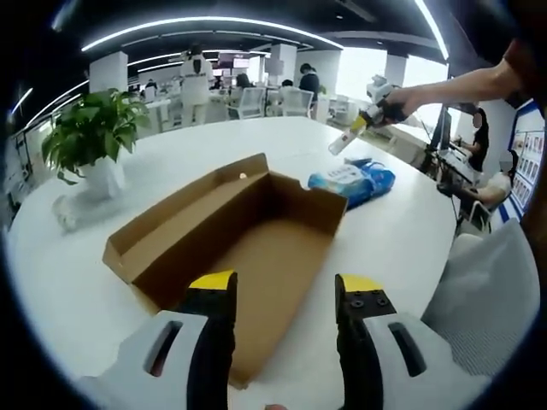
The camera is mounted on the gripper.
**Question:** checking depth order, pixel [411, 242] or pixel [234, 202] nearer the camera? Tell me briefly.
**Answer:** Pixel [234, 202] is in front.

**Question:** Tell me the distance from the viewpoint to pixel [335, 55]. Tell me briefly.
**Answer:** About 441.6 cm from the camera.

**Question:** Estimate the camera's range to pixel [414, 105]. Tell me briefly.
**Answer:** Roughly 31.9 cm.

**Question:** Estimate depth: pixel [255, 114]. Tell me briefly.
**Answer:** The depth is 278.0 cm.

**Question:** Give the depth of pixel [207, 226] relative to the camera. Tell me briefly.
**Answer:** I'd say 23.4 cm.

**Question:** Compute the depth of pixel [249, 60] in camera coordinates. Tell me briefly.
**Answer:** Its depth is about 268.7 cm.

